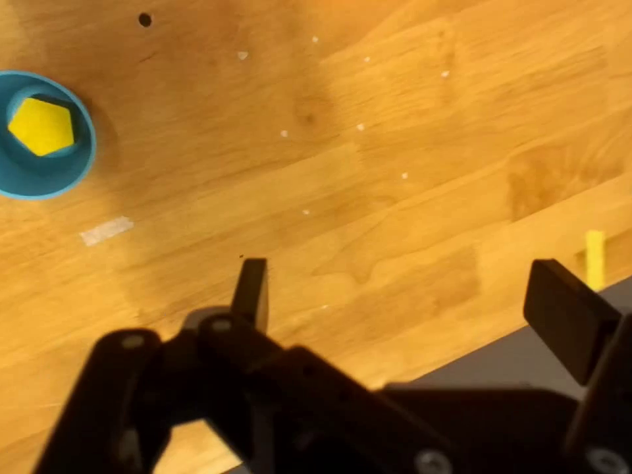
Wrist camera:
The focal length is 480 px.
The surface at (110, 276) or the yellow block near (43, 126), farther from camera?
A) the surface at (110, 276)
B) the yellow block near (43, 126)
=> A)
